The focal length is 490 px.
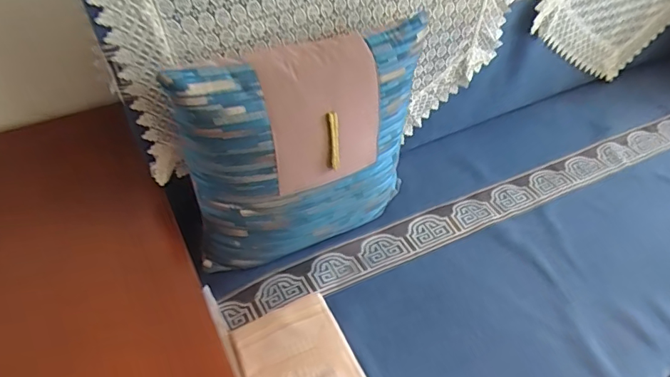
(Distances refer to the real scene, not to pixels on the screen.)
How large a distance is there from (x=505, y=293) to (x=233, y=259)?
1.558 ft

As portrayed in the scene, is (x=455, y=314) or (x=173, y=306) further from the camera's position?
(x=455, y=314)

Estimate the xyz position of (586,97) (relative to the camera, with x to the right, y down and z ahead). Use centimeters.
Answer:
(62.9, -22.7, 123.8)

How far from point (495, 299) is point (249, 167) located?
47.0 centimetres

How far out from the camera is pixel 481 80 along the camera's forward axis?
1.183 m

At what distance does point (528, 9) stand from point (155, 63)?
75.5cm

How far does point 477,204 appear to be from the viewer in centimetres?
99.5

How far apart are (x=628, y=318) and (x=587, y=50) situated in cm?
69.3

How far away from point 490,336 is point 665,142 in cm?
73.0

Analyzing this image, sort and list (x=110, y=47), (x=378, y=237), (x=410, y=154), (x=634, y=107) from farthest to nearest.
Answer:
(x=634, y=107), (x=410, y=154), (x=378, y=237), (x=110, y=47)

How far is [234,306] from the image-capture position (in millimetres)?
840

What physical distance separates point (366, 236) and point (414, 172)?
8.89 inches

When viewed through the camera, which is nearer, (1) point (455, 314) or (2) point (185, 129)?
(2) point (185, 129)

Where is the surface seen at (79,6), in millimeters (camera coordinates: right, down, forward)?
(-385, -274, 732)

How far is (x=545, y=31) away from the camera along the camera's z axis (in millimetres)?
1094

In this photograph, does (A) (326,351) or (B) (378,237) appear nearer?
(A) (326,351)

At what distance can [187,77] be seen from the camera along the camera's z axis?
2.078 ft

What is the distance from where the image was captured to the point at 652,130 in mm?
1200

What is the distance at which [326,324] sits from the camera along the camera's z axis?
79.1 centimetres

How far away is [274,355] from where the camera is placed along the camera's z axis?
762mm

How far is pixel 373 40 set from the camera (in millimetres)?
749

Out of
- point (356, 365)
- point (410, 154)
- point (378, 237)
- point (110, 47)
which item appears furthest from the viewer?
point (410, 154)

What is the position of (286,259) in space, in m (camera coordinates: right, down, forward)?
(-0.088, 0.129, 0.895)
